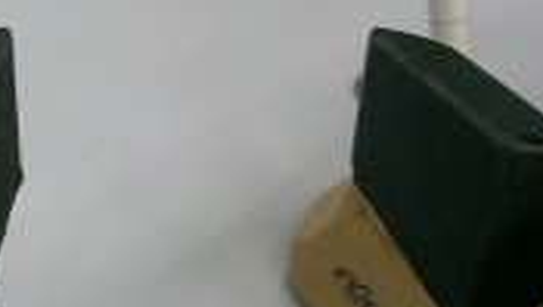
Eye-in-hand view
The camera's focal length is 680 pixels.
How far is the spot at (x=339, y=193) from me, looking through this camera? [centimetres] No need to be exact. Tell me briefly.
From the lens, the spot at (x=339, y=193) is about 24 centimetres away.

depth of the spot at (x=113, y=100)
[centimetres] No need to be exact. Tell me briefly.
Seen from the camera, the spot at (x=113, y=100) lies at a depth of 31 centimetres.

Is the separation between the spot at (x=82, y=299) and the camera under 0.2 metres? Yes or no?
No.

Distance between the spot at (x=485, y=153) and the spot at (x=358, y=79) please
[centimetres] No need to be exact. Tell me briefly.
The real-world distance between the spot at (x=485, y=153) and the spot at (x=358, y=79) is approximately 30 centimetres.

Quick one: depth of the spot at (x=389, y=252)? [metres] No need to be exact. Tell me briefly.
From the viewpoint of this photo, the spot at (x=389, y=252) is 0.21 metres away.

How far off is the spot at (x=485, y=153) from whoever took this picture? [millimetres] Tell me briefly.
The spot at (x=485, y=153) has a depth from the camera of 68 millimetres.

